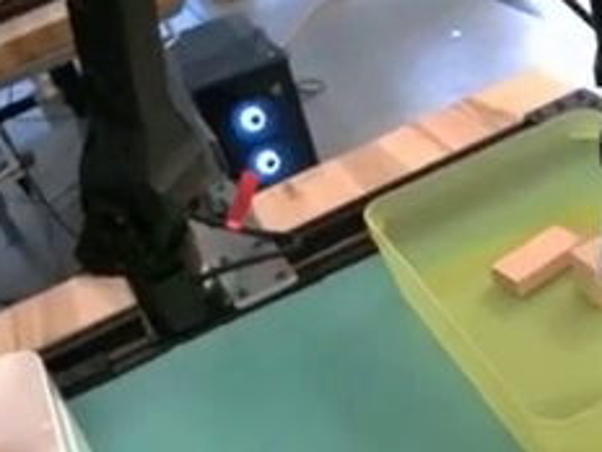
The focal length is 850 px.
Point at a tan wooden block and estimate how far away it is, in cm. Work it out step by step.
Position in the image: (535, 261)
Endpoints: (501, 285), (575, 236)
Size in the image = √((575 − 501)² + (285 − 236)²) = 89 px
True size ≈ 6.3 cm
Distance from the camera = focal length × true size ÷ size in the image = 850 × 6.3 ÷ 89 = 60.2 cm
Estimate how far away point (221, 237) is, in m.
0.693
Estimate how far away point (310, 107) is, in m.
2.911
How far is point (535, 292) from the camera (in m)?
0.575
